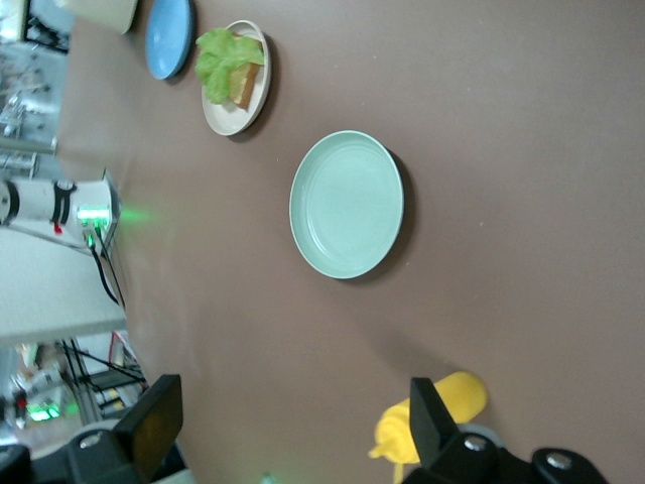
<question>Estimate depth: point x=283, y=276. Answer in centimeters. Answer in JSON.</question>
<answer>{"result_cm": 65}</answer>
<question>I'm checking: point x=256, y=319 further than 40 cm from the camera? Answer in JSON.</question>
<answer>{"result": true}</answer>
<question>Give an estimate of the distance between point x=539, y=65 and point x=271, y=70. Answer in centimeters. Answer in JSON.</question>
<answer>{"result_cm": 43}</answer>
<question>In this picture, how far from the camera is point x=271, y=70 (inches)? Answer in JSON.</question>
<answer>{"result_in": 26}</answer>
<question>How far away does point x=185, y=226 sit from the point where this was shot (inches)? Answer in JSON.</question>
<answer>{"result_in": 34}</answer>
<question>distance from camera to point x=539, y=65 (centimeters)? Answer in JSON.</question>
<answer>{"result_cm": 38}</answer>
